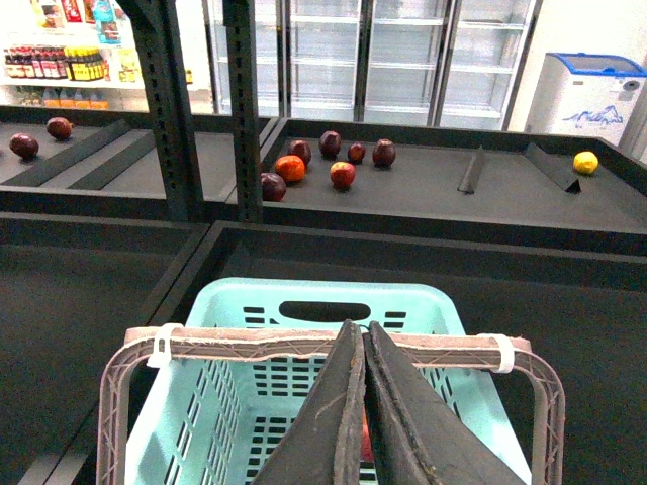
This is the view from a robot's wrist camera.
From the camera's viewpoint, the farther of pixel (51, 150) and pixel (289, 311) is pixel (51, 150).
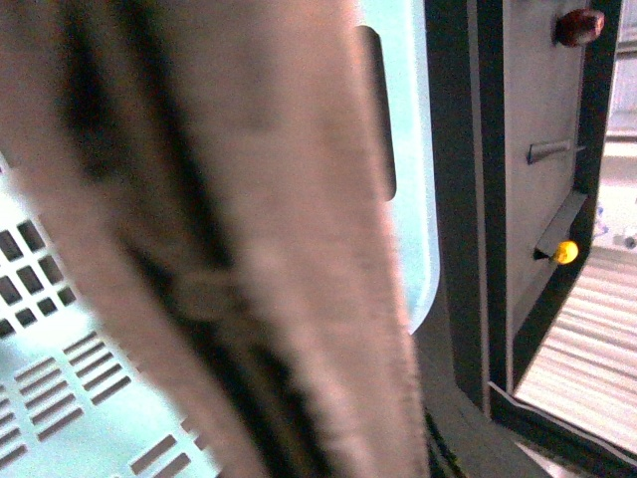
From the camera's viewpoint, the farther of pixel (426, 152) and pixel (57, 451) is pixel (426, 152).
